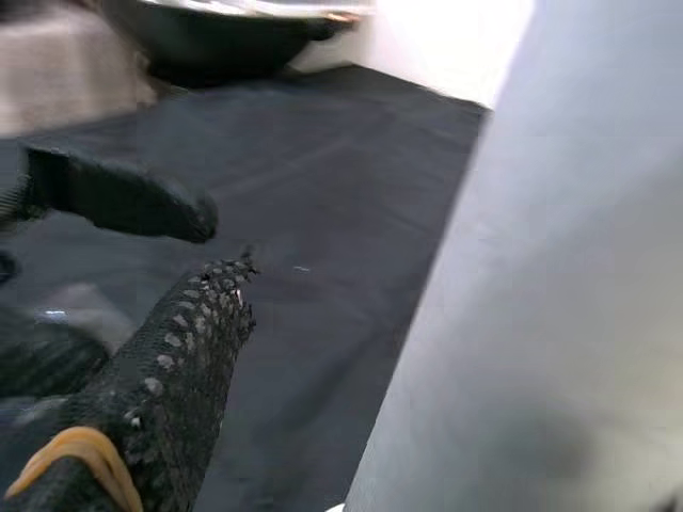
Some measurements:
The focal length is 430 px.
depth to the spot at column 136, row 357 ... 2.5 inches
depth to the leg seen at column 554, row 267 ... 2.0 inches
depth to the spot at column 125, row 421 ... 2.2 inches
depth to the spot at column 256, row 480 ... 8.1 inches
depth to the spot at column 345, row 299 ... 12.0 inches
